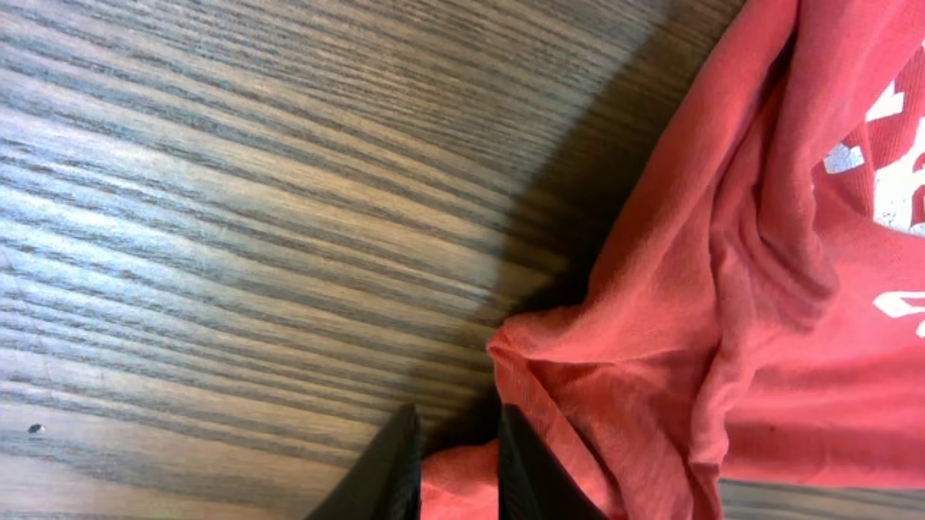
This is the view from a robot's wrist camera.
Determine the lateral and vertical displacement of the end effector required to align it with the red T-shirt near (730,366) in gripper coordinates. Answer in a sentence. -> To center the red T-shirt near (730,366) on the tool axis, the gripper moves 3.4 in right and 0.9 in down.
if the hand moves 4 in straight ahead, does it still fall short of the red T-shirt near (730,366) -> No
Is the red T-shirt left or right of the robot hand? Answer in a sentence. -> To bring the tool in line with the red T-shirt, nudge it right.
